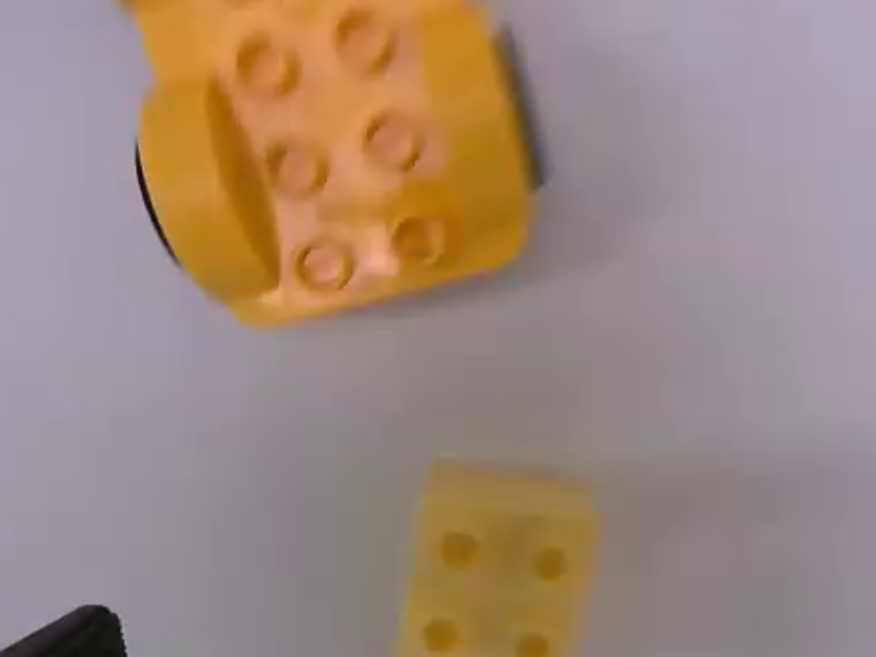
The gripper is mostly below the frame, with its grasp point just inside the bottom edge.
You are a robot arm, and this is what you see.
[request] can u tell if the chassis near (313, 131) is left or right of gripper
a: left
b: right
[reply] a
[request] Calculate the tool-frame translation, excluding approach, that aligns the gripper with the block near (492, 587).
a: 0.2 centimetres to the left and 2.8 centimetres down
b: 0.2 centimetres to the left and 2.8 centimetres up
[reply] a
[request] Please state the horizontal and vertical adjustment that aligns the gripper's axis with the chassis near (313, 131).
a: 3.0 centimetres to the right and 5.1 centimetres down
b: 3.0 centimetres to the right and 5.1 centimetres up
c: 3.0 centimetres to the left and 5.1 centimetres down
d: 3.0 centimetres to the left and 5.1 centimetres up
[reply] d
